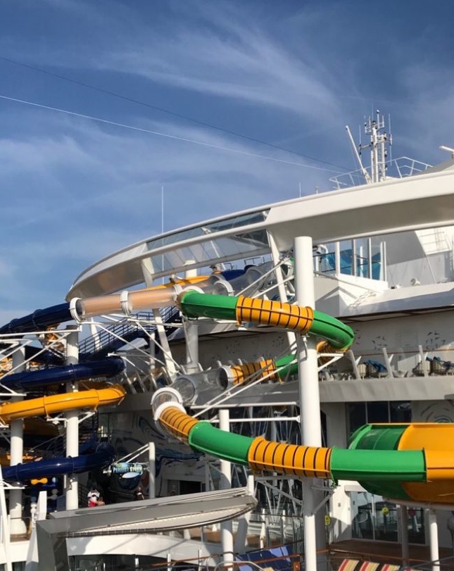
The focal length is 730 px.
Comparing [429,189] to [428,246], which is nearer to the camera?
[429,189]

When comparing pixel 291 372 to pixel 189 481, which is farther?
pixel 189 481

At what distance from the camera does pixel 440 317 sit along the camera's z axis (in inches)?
778

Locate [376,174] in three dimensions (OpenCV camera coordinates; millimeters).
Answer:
(5708, -4232, 28301)

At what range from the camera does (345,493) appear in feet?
63.6

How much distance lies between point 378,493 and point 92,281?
13428 mm

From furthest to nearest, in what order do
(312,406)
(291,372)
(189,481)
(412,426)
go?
(189,481) → (291,372) → (312,406) → (412,426)

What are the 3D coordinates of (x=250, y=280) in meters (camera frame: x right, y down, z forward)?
(0.70, -0.14, 21.47)

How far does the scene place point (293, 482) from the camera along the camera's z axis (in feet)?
67.7

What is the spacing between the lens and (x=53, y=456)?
90.7 feet

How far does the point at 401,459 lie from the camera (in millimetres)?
11976

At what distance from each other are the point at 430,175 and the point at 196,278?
10118 mm

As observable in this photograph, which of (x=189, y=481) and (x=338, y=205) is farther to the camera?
(x=189, y=481)

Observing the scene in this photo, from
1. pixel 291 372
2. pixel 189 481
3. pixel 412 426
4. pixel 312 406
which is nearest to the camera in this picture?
pixel 412 426

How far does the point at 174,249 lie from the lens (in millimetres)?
19651

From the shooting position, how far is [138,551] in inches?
760

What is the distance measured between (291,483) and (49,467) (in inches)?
350

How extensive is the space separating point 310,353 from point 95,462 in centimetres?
1063

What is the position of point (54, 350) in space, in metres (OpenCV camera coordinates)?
(-6.75, 2.53, 28.47)

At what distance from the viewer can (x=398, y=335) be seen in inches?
808

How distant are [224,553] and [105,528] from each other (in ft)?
12.8

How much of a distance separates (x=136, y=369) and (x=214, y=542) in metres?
9.39

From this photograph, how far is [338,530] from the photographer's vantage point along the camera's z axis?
19.2 meters
